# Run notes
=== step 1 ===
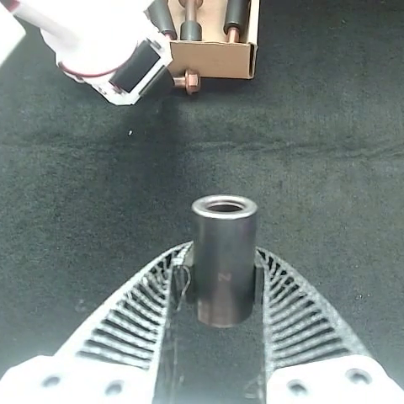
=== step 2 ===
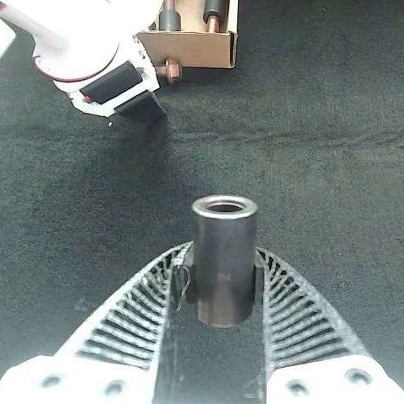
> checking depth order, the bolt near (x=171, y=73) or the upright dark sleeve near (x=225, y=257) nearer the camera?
The upright dark sleeve.
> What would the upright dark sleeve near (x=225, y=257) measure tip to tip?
0.042 m.
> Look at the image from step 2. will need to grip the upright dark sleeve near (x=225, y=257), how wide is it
0.019 m.
